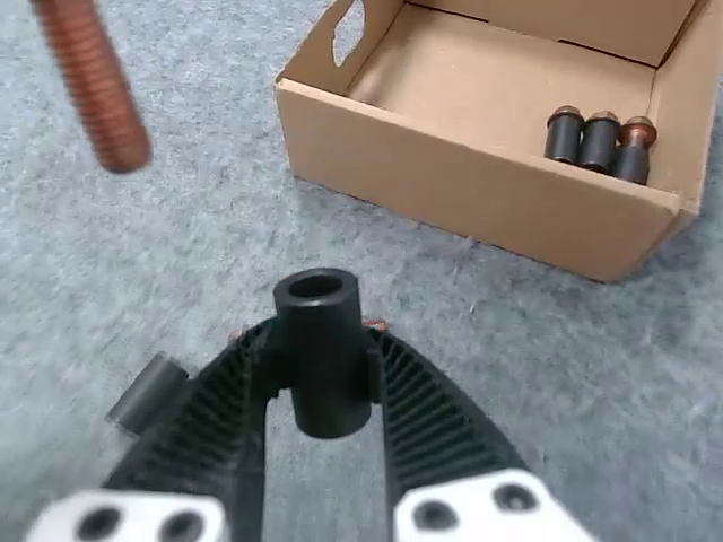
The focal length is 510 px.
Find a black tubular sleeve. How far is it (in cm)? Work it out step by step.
Pixel: (322, 356)
Edge pixels: (304, 271), (340, 437)
Size in the image = sqrt((340 - 304)^2 + (437 - 271)^2) = 170 px
True size: about 4.1 cm
Depth = focal length * true size / size in the image = 510 * 4.1 / 170 = 12.3 cm
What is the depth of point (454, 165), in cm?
22.7
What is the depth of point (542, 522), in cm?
7.4
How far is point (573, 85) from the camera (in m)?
0.326
